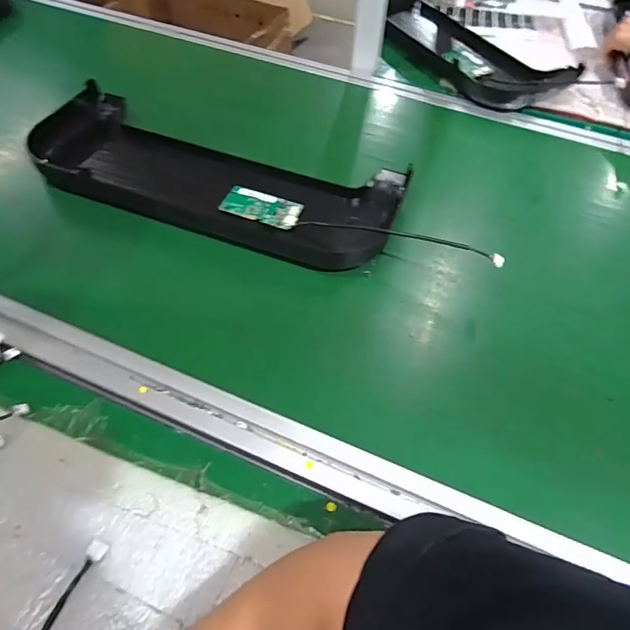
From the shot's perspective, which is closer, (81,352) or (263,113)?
(81,352)

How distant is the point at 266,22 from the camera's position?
1559 mm

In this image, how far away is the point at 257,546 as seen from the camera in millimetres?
359

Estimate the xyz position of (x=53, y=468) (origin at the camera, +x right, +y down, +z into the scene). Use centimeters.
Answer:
(-20.6, 11.8, 38.4)

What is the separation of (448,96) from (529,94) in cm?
13.5

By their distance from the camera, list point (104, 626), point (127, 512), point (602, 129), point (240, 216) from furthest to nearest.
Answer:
point (602, 129)
point (240, 216)
point (127, 512)
point (104, 626)

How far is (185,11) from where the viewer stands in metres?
1.800

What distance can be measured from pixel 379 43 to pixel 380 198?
0.390 metres

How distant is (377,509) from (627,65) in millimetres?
913

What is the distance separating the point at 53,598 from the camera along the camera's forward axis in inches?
13.29

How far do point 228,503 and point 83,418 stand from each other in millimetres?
151

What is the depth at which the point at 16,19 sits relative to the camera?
0.841 meters

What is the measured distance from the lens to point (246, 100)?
2.510ft

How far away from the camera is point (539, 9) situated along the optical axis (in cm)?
94.5

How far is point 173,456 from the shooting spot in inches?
15.77

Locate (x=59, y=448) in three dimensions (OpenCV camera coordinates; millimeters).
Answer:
(-208, 106, 395)

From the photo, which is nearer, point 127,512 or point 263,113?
point 127,512

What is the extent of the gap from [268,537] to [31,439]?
0.211 meters

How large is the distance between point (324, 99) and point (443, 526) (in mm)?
722

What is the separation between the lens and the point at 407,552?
24.6 centimetres

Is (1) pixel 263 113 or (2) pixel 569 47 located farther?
(2) pixel 569 47

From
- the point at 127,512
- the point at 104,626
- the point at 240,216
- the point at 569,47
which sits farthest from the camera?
the point at 569,47

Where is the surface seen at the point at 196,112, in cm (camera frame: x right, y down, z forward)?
(-19.5, -33.7, 73.0)
